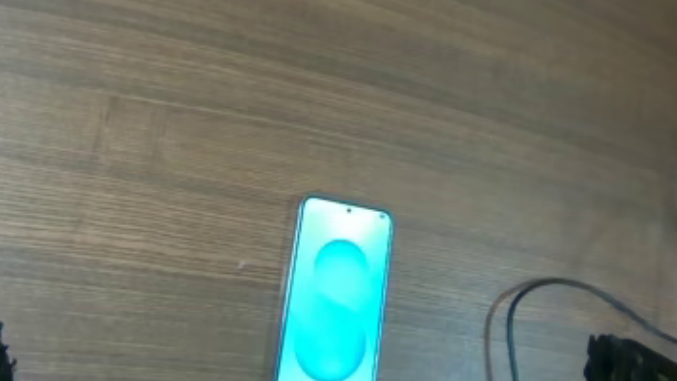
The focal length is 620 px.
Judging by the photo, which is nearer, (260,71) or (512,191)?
(260,71)

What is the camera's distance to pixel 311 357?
0.41m

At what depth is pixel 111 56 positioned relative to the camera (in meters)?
0.39

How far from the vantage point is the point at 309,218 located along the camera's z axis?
425mm

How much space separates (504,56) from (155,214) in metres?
0.32

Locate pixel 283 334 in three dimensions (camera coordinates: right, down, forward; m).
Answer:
(-0.037, 0.094, 0.412)

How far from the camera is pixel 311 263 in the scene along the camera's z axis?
1.383 feet

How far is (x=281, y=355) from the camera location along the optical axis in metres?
0.41

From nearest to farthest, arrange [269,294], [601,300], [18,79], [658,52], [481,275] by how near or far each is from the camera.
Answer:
[18,79], [269,294], [481,275], [601,300], [658,52]

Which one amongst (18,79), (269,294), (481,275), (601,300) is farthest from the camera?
(601,300)

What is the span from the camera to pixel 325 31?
1.495 feet

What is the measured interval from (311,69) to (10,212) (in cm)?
22.1

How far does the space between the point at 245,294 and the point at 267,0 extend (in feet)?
0.68

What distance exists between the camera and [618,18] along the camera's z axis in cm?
58.5

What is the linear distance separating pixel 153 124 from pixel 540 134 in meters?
0.32

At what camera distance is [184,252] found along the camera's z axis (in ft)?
1.29

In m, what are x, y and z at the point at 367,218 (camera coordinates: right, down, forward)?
(0.020, 0.019, 0.441)

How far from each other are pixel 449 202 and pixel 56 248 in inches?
11.02

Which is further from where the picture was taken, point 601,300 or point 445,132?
point 601,300

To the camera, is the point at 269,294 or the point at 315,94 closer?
the point at 269,294

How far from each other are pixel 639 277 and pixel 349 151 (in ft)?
0.95

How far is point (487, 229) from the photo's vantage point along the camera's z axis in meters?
0.49

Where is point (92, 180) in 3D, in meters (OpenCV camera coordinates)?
(-0.153, -0.007, 0.377)
